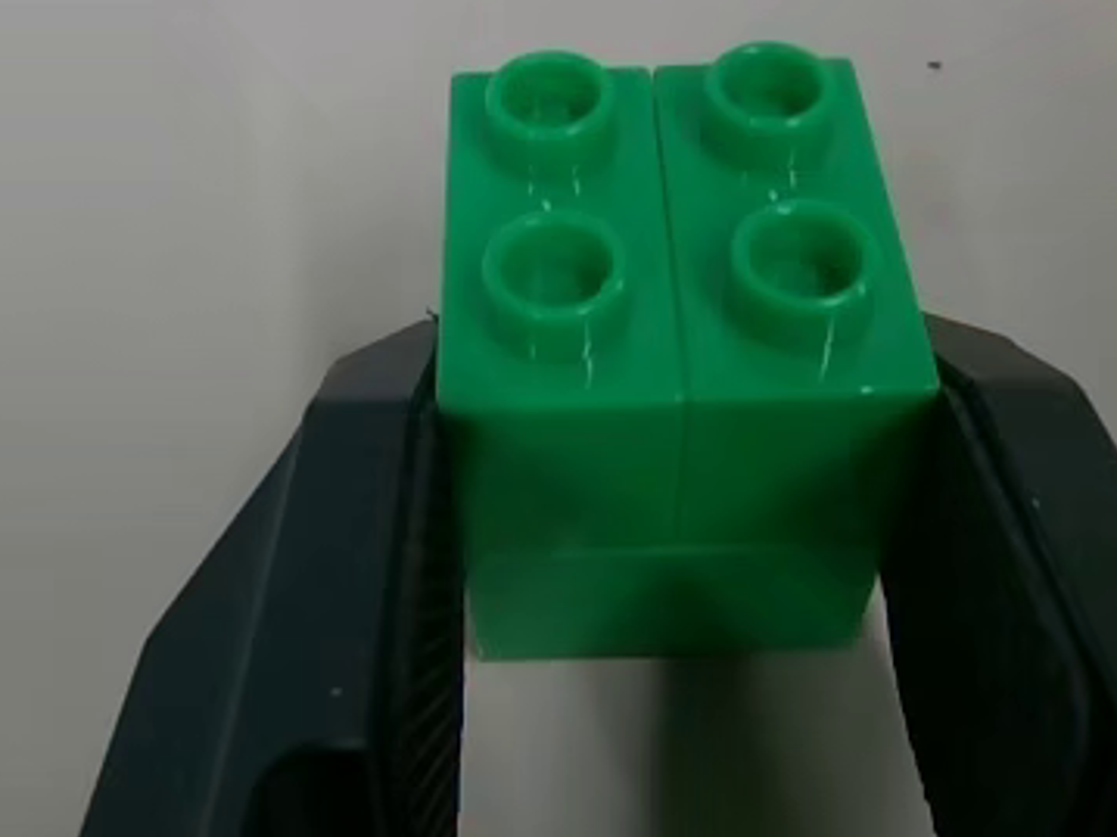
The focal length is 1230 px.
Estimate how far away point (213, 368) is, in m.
0.12
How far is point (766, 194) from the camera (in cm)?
8.7
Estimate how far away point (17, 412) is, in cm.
11.8
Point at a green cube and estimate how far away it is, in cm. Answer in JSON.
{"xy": [698, 346], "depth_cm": 7.9}
